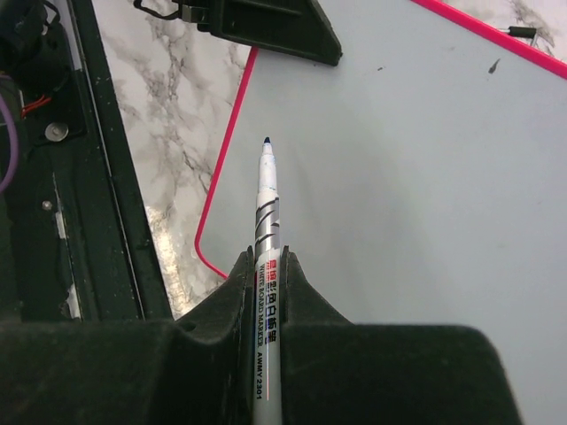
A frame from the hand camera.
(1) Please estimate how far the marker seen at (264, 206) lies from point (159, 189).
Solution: Roughly 33.4 centimeters.
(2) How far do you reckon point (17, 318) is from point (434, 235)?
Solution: It comes to 44.1 centimeters.
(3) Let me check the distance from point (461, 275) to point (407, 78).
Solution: Best guess: 14.1 centimeters.
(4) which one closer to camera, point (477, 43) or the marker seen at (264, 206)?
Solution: The marker seen at (264, 206).
